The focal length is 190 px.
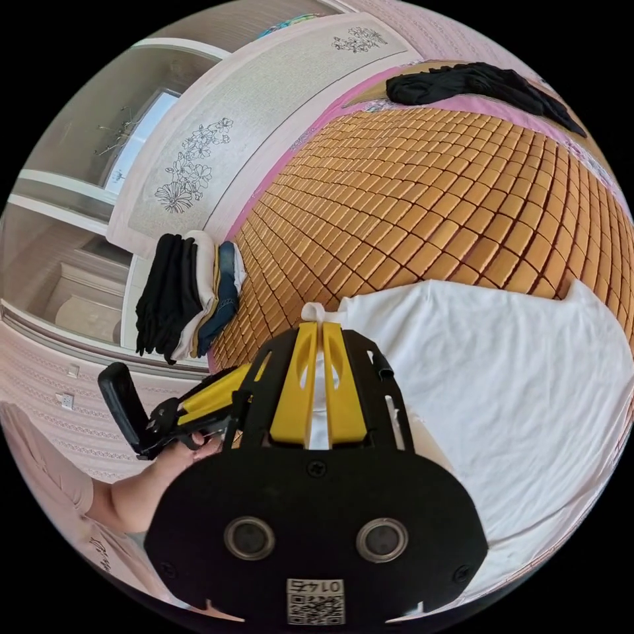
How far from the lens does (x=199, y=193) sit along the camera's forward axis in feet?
1.676

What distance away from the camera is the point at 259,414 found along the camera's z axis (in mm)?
64

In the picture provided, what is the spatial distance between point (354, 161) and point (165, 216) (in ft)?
2.283

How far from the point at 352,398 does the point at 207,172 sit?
0.821m

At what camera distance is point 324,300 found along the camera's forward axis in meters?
0.236

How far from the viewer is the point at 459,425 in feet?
0.356

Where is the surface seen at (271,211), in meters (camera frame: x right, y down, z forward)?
(-0.114, -0.295, 0.430)

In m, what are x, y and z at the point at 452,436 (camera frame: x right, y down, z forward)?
(0.112, 0.092, 0.110)

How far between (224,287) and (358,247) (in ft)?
1.014

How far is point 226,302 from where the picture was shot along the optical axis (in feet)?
1.214

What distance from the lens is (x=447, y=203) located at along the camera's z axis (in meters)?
0.150

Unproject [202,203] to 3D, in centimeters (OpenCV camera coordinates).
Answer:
(-43.0, -45.9, 54.1)

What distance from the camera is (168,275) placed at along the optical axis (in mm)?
304

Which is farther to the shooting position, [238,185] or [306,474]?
[238,185]

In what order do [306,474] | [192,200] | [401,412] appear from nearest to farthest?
[306,474]
[401,412]
[192,200]

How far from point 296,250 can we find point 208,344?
0.367 m

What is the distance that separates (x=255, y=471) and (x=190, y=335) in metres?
0.436

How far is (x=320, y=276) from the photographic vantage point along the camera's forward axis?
0.251m

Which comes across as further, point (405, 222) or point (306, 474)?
point (405, 222)

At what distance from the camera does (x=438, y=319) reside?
0.138 m

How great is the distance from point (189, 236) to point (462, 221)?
22.81 inches

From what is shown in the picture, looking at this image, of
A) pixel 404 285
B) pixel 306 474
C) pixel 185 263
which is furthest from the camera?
pixel 185 263

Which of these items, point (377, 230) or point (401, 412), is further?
point (377, 230)
